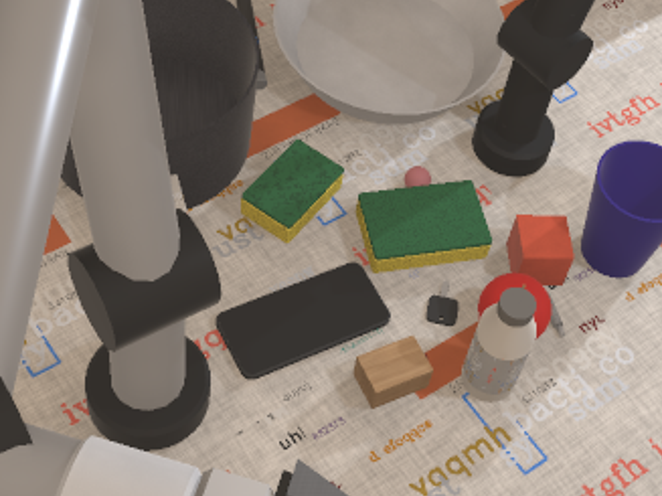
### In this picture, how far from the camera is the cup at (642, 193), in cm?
It's roughly 121 cm from the lens.

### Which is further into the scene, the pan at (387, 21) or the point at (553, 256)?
That's the pan at (387, 21).

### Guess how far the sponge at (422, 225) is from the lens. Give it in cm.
Approximately 120 cm.

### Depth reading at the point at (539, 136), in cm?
The depth is 126 cm.

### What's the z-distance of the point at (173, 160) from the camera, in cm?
The point at (173, 160) sits about 114 cm away.

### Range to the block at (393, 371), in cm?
Depth: 111 cm.

